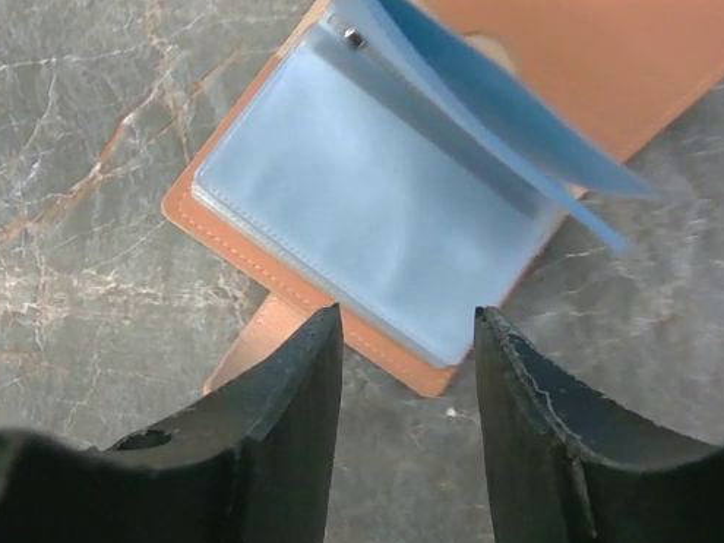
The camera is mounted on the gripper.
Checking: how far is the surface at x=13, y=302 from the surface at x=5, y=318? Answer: 6 mm.
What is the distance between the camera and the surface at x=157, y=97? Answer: 194 mm.
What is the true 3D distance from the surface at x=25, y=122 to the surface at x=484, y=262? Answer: 142 mm.
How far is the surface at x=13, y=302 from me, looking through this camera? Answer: 198 mm.
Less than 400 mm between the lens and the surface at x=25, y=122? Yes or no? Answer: Yes.
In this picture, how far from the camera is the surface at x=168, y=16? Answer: 192 mm.
